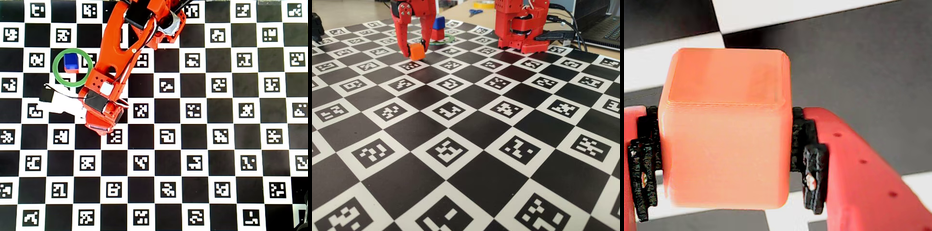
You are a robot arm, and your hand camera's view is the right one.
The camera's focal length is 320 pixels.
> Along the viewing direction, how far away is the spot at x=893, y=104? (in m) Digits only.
0.076
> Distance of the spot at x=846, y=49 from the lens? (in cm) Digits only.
6.9
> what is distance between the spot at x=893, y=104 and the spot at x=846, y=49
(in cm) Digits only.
1.9
